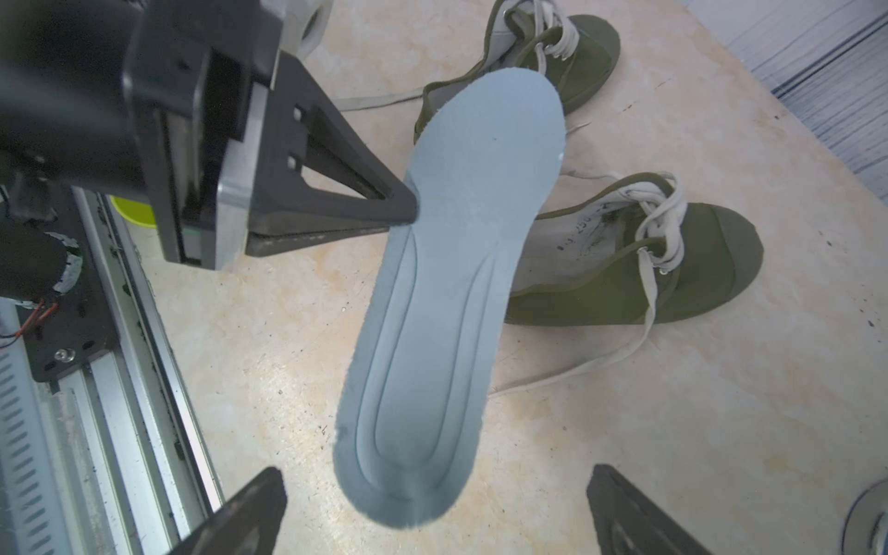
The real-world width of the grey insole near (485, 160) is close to 6 centimeters.
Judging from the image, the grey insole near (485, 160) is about 21 centimeters long.
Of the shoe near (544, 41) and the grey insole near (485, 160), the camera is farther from the shoe.
